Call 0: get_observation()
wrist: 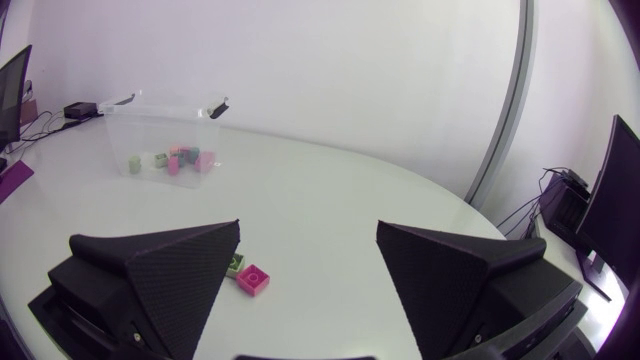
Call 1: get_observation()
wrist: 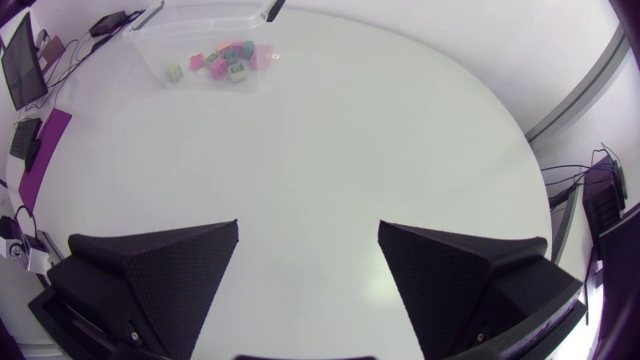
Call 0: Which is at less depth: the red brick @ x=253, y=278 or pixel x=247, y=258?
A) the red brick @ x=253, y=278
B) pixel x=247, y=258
A)
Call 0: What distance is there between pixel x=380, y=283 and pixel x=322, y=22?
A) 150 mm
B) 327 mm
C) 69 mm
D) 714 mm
D)
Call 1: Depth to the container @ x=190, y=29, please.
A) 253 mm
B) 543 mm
A)
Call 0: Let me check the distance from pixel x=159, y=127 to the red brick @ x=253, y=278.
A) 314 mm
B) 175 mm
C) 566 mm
A)
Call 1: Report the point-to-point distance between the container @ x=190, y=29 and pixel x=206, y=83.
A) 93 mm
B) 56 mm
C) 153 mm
C)
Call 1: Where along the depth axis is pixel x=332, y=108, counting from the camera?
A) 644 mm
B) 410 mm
B)
